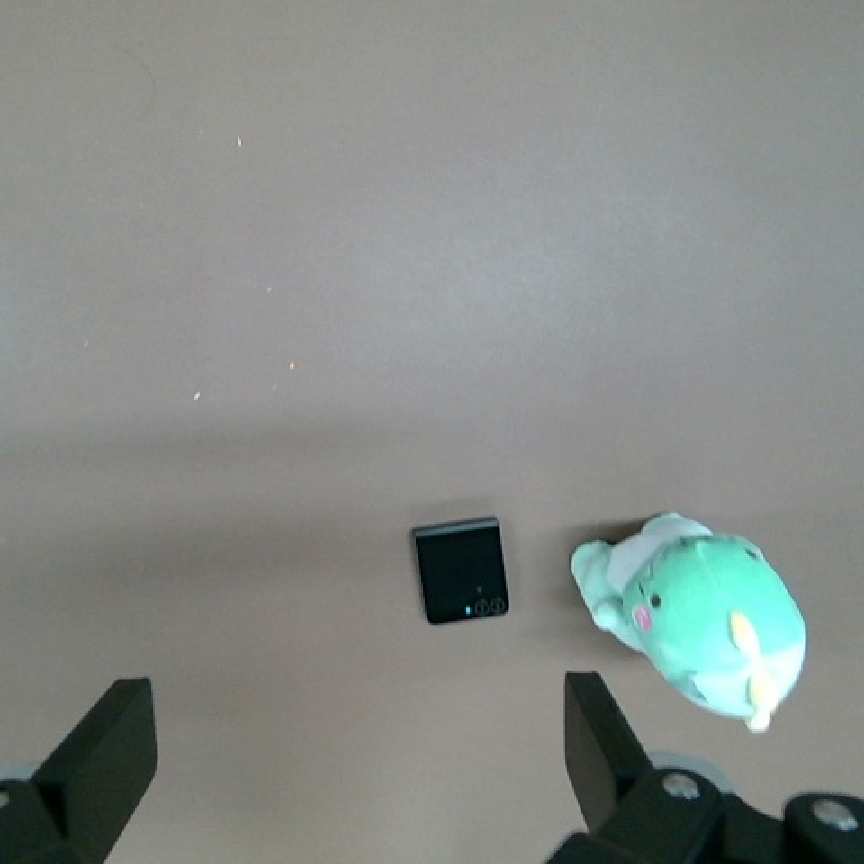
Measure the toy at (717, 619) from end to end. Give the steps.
Real span ≈ 15.2 cm
Opposite edges: (622, 542), (794, 681)
Apparent span = √((794 − 622)² + (681 − 542)²) = 221 px
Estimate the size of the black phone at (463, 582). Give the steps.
Real span ≈ 8.2 cm
Opposite edges: (455, 523), (468, 618)
Apparent span = √((468 − 455)² + (618 − 523)²) = 96 px
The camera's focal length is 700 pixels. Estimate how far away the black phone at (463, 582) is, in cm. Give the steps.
Distance from the camera = focal length × real span / apparent span = 700 × 8.2 / 96 = 59.8 cm
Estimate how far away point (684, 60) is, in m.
0.535
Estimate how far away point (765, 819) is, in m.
0.103
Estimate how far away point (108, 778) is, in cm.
12.6
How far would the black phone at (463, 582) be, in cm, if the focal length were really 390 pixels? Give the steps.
Distance from the camera = focal length × real span / apparent span = 390 × 8.2 / 96 = 33.3 cm
